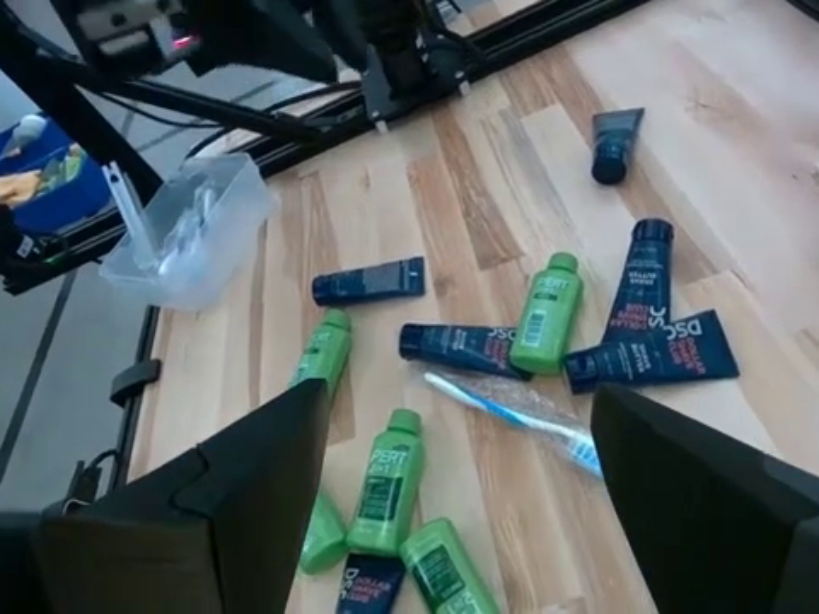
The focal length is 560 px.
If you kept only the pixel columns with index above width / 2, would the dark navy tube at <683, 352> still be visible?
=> yes
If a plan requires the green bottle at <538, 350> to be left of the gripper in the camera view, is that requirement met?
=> no
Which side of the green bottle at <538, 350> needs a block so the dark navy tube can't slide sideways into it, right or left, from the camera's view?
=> right
